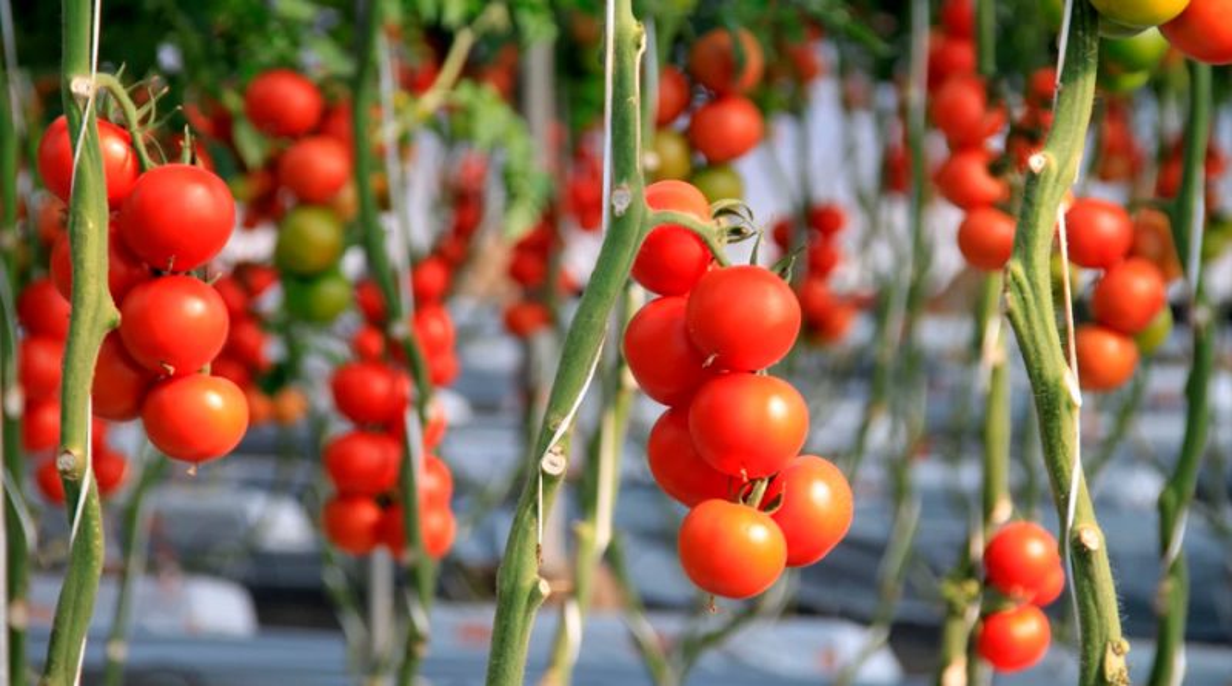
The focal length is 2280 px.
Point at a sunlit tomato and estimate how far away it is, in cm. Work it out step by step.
Position in the image: (747, 424)
Opposite edges: (689, 420), (807, 427)
Span in the image = sqrt((807 - 689)^2 + (427 - 420)^2) = 118 px
True span: about 5.9 cm
Depth = focal length * true span / span in the image = 2280 * 5.9 / 118 = 114.0 cm
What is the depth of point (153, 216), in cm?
119.4
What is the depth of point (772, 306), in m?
1.13
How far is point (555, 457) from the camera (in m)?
1.13
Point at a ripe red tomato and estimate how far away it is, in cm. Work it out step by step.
Position in the image: (176, 213)
Opposite edges: (120, 235), (234, 201)
Span in the image = sqrt((234 - 120)^2 + (235 - 201)^2) = 119 px
True span: about 6.3 cm
Depth = focal length * true span / span in the image = 2280 * 6.3 / 119 = 120.7 cm
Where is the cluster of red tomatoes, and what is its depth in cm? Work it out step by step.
Position in the image: (729, 412)
Opposite edges: (667, 181), (772, 581)
Span in the image = sqrt((772 - 667)^2 + (581 - 181)^2) = 414 px
True span: about 21.0 cm
Depth = focal length * true span / span in the image = 2280 * 21.0 / 414 = 115.7 cm
